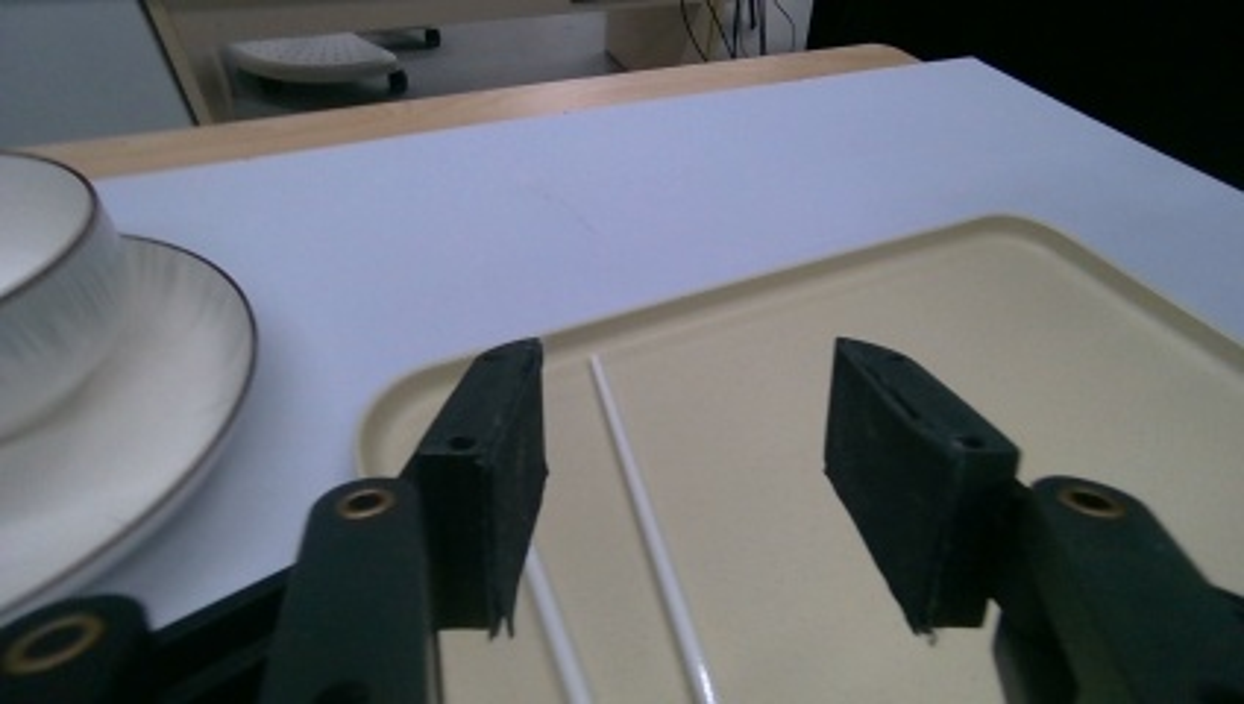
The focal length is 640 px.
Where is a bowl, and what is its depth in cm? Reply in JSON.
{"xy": [39, 356], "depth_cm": 19.1}
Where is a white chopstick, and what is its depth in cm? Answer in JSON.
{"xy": [655, 541], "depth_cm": 21.5}
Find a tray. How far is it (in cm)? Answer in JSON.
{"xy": [1087, 365], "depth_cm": 29.1}
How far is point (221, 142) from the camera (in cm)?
40.6
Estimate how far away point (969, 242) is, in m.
0.354
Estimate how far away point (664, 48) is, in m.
1.720
